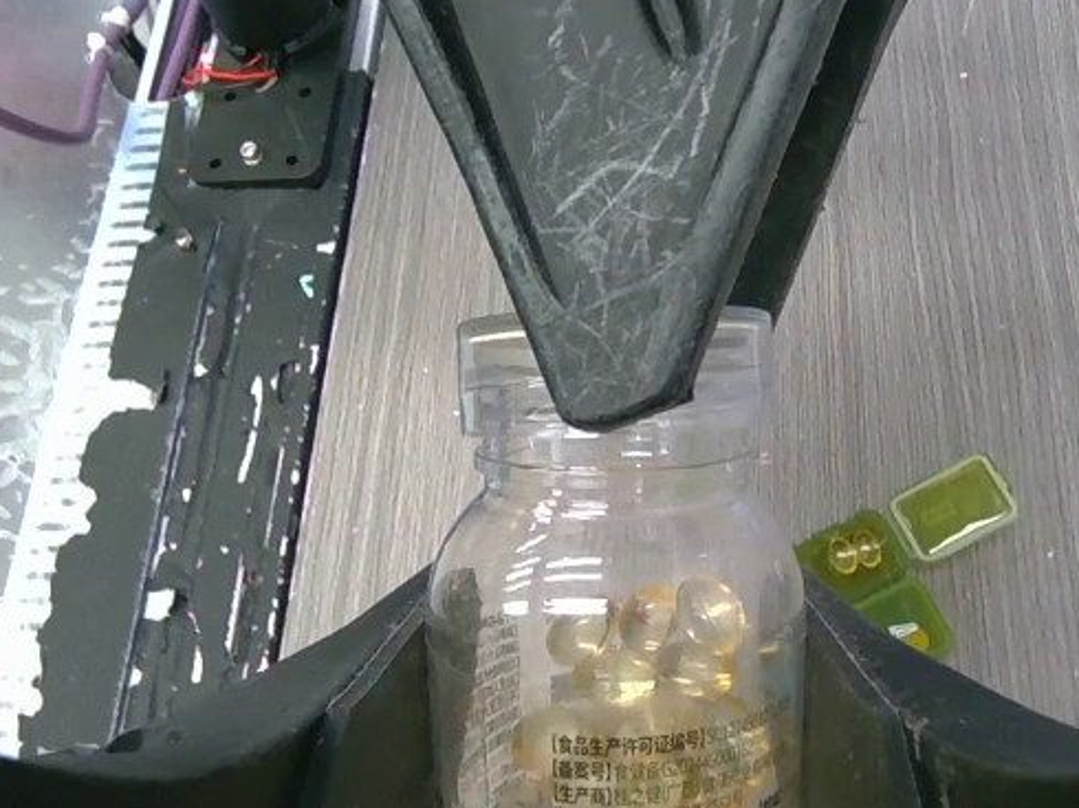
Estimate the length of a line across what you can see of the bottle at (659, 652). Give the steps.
Real span ~ 4.8 cm
Endpoints: (428, 652), (802, 652)
Span in the image = 802 - 428 = 374 px
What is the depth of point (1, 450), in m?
0.392
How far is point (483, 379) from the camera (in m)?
0.105
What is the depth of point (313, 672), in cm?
9.5
